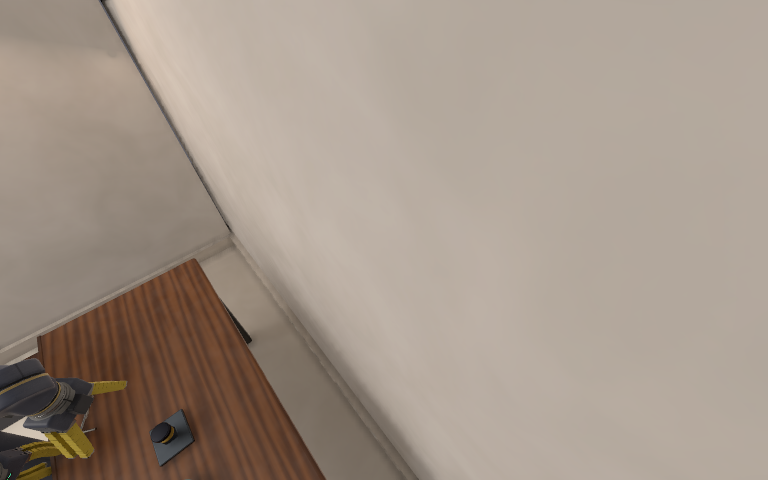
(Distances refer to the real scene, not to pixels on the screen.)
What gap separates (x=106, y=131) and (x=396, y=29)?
6.824ft

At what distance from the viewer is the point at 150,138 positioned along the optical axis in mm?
1772

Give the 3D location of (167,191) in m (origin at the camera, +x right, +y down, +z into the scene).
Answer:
(-1.402, -0.314, 1.992)

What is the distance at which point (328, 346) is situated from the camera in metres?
1.491

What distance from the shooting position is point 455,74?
8.08 inches

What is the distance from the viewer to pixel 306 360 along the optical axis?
1.890m

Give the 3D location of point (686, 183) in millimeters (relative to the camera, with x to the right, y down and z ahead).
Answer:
(140, -26, 142)

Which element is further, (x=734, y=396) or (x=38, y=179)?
(x=38, y=179)

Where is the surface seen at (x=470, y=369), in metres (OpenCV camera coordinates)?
(0.117, 0.175, 0.415)

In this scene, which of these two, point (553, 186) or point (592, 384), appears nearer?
point (553, 186)

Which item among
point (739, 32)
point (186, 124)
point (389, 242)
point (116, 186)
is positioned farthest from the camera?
point (116, 186)

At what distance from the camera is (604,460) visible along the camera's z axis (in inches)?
11.52

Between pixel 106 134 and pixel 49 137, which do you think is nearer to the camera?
pixel 49 137

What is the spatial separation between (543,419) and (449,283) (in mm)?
180

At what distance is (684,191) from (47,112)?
2.238m

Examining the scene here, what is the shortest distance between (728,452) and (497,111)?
25.8 centimetres

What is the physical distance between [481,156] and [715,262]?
0.136 meters

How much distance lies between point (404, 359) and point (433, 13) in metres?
0.581

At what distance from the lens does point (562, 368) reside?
0.272 metres

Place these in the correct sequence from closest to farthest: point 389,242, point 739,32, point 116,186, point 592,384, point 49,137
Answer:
point 739,32 → point 592,384 → point 389,242 → point 49,137 → point 116,186

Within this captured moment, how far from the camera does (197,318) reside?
1231 millimetres

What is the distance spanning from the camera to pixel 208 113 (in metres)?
0.880

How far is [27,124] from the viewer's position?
1428mm
